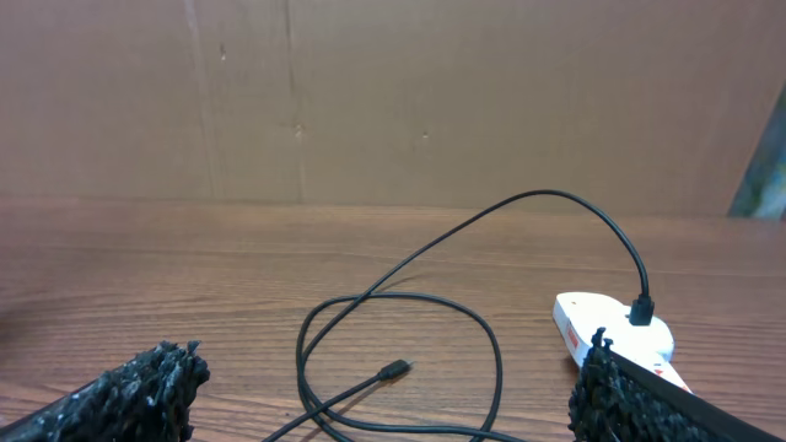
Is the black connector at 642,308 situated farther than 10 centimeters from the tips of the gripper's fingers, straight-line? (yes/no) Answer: yes
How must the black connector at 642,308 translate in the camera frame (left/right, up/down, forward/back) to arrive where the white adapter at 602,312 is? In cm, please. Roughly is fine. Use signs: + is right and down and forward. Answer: [-1, 1, 3]
